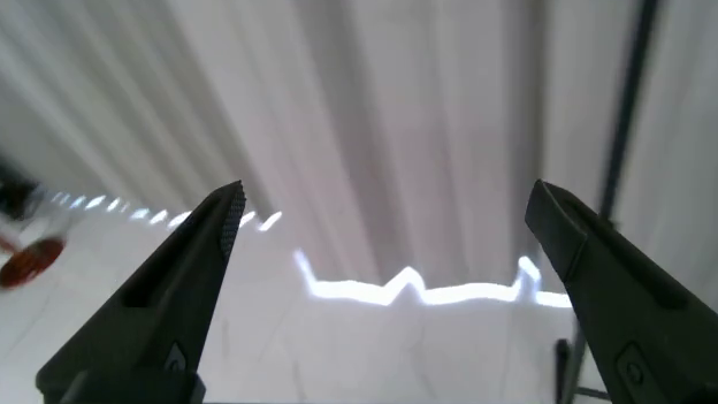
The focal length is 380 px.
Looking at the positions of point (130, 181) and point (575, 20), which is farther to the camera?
point (130, 181)

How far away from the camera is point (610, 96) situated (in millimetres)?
690

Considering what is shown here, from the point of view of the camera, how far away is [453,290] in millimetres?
1200

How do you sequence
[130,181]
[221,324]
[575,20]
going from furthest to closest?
[130,181], [221,324], [575,20]

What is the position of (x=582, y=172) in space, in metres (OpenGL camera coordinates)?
(0.497, 0.066, -0.821)

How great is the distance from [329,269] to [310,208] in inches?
11.03

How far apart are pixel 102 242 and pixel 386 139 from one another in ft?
5.282

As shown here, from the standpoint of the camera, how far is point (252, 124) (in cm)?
105.0

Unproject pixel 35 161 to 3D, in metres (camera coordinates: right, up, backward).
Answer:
(-1.682, 0.210, -1.893)

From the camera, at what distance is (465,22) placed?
68.0 centimetres

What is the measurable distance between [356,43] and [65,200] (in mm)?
2201

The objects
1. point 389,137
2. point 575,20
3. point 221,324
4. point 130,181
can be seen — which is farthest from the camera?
point 130,181

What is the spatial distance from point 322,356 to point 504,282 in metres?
0.613

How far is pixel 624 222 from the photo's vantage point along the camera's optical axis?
0.850 meters

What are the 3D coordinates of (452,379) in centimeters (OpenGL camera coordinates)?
(26.2, -49.5, -102.7)

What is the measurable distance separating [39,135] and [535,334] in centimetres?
218.2

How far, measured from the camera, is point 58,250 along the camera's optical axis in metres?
1.842

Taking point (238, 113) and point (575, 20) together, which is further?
point (238, 113)

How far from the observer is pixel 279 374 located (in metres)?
1.154

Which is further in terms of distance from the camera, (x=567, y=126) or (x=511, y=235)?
(x=511, y=235)

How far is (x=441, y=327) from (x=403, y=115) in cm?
65.8

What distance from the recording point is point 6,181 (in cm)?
199.3

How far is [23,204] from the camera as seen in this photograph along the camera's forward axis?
78.33 inches
